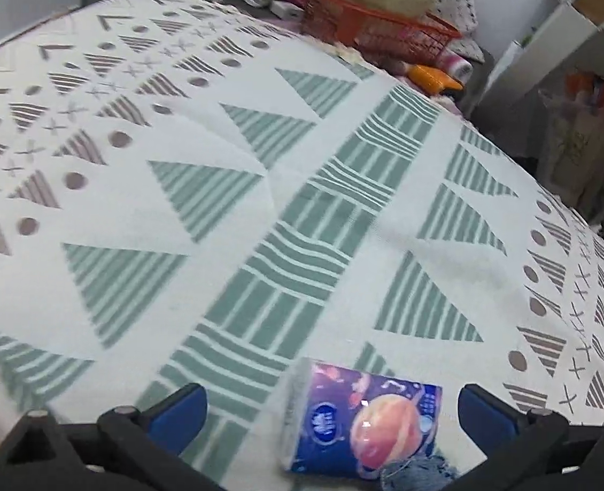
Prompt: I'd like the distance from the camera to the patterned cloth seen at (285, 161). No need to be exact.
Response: 28 cm, roughly.

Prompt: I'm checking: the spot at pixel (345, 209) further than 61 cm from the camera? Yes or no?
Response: no

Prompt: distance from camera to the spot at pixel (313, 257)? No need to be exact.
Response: 24 cm or so.

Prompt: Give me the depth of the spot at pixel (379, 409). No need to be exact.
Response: The depth is 16 cm.

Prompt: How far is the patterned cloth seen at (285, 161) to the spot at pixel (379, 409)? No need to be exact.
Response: 19 cm or so.

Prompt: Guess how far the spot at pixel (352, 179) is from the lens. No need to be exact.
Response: 29 cm from the camera.

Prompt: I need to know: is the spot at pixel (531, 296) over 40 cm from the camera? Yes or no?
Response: no

